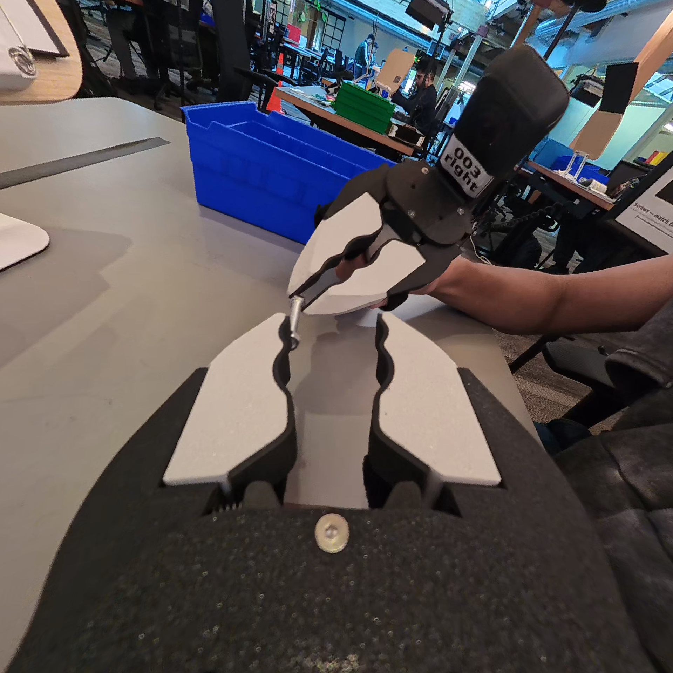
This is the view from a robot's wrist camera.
Measure how far the spot at pixel (593, 131) and the spot at pixel (667, 29) are from each other. Answer in m.
Around 2.06m.
What distance separates the spot at pixel (667, 29) from the camera? Answer in m.
Around 2.54m.
I want to know how far the spot at pixel (331, 347) is from the camera. Answer in m.
Around 0.27m.
Could you figure out which of the spot at pixel (115, 444) and the spot at pixel (329, 100) is farther away?
The spot at pixel (329, 100).
Say the depth of the spot at pixel (565, 172). Answer in m.
Around 2.04m.
